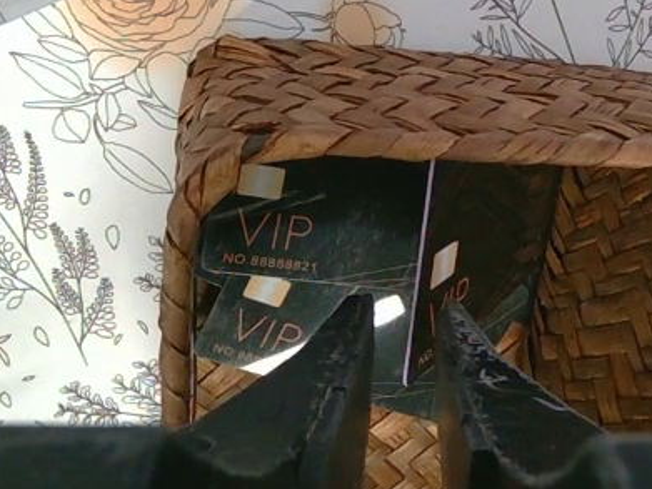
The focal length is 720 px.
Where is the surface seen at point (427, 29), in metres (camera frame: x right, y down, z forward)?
(0.027, -0.057, 0.187)

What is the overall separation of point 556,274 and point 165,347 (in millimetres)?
128

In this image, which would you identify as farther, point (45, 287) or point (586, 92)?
point (45, 287)

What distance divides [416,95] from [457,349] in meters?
0.06

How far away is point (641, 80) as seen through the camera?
16.7 cm

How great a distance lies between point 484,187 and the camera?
0.19m

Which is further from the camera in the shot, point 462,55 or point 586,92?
point 462,55

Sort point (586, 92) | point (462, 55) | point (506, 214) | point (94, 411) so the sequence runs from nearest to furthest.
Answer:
point (586, 92) < point (462, 55) < point (506, 214) < point (94, 411)

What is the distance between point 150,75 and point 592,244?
124 mm

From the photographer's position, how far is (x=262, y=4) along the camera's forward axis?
0.18 metres

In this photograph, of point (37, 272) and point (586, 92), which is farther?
point (37, 272)

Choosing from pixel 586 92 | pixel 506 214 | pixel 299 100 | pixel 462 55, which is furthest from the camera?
pixel 506 214

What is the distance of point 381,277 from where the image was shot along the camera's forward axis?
197 mm

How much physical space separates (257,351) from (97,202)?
5.9cm

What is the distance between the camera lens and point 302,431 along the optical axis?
0.265 ft

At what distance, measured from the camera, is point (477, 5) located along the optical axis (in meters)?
0.19

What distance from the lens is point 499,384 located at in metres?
0.09

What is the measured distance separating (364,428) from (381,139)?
49 mm

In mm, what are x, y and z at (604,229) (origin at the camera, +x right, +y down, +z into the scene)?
(74, -4, 182)

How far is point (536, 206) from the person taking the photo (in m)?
0.20

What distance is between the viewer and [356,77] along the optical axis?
0.504ft

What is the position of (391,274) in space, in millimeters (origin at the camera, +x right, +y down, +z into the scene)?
(18, 8, 197)

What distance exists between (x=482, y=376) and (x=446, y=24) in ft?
0.39
